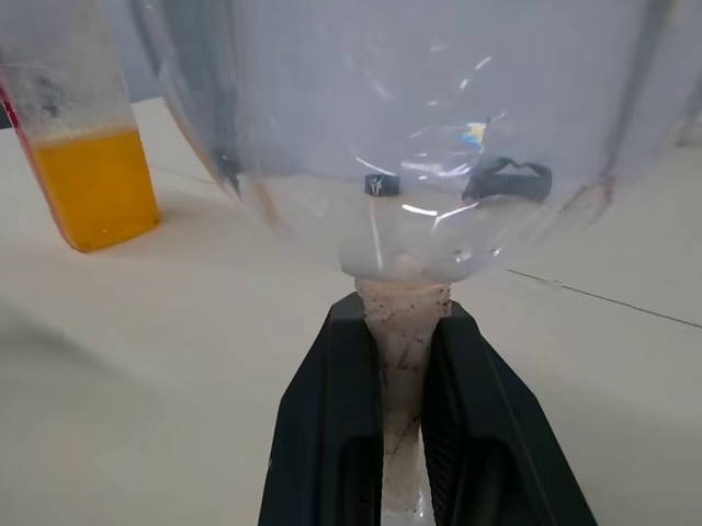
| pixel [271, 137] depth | 8.1cm |
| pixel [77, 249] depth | 25.2cm |
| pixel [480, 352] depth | 7.1cm |
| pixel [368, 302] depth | 7.4cm |
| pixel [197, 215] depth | 29.0cm |
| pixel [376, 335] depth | 7.4cm |
